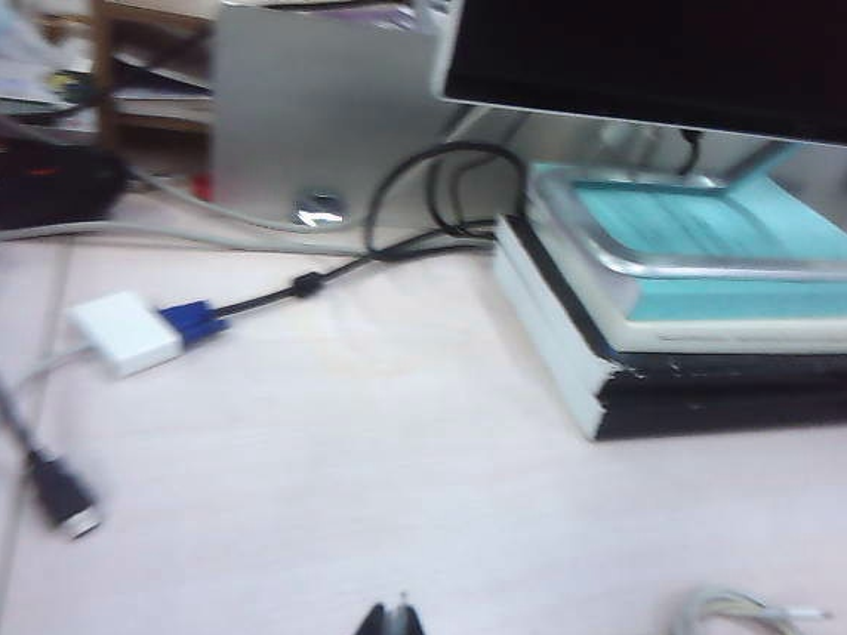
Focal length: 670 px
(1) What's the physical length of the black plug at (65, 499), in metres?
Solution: roughly 0.042 m
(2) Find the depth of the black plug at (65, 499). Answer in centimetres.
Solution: roughly 31.8 cm
